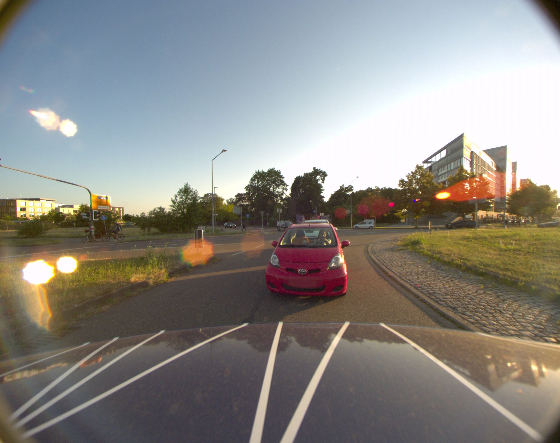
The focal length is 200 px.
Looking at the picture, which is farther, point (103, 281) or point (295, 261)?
point (103, 281)

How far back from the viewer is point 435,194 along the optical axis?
121 ft

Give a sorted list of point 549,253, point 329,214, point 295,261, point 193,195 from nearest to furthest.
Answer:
point 295,261 → point 549,253 → point 193,195 → point 329,214

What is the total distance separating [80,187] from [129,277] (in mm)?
19417

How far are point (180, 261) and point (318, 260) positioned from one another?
5639 mm

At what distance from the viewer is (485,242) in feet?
33.3

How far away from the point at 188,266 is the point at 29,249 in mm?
18847

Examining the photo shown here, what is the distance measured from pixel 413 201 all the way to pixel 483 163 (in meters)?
71.1

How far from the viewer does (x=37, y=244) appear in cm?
1778

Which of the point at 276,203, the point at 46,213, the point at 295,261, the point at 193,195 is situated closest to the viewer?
the point at 295,261

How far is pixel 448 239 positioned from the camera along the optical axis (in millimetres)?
12248

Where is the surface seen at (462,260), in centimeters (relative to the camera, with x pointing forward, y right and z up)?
(642, 590, -120)

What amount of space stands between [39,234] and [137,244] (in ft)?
71.3

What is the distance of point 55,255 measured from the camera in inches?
466

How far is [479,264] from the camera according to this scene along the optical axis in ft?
18.6

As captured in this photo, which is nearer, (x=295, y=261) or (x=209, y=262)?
(x=295, y=261)

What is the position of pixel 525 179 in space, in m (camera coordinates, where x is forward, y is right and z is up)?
(57.42, 71.41, 12.92)

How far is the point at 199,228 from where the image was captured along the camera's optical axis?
3133 cm

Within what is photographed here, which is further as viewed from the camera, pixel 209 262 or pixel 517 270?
pixel 209 262

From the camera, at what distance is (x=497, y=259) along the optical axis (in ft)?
20.9

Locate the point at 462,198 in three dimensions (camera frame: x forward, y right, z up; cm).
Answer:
(3945, 3647, 512)

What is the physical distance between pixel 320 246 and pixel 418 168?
4715 cm

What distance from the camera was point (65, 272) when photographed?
246 inches
